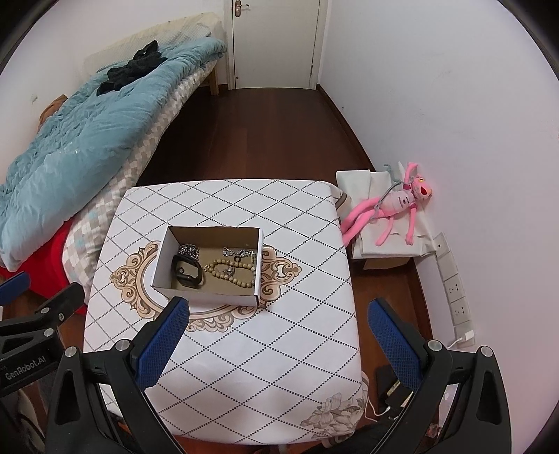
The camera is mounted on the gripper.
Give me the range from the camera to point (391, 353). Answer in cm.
Around 7.8 cm.

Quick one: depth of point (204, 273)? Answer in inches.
Point (204, 273) sits about 15.3 in away.

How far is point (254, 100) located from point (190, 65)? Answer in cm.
84.2 cm or so.

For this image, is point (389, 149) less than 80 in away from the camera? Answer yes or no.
Yes.

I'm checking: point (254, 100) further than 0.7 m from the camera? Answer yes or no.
Yes.

